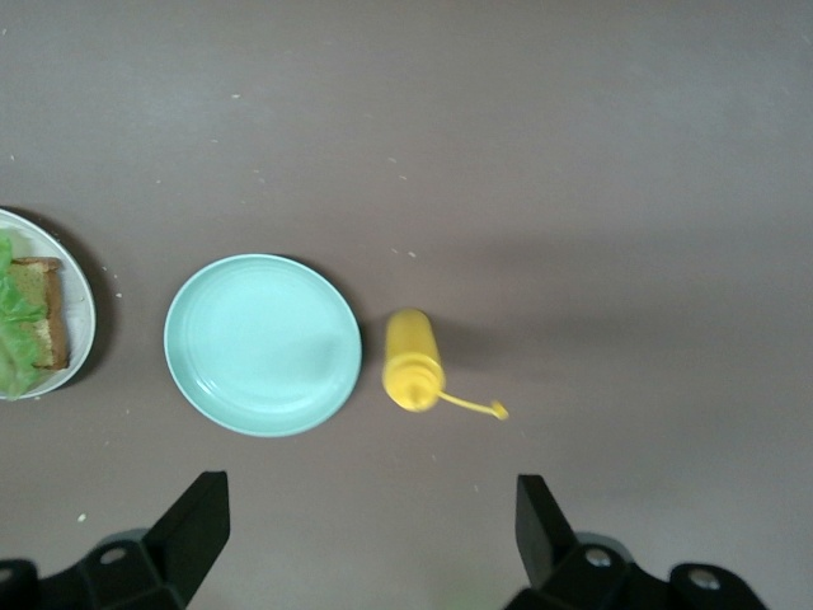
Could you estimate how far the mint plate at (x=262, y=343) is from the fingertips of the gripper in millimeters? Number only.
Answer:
388
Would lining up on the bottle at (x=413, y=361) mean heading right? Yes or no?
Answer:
yes
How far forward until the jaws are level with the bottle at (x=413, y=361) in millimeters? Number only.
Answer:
224
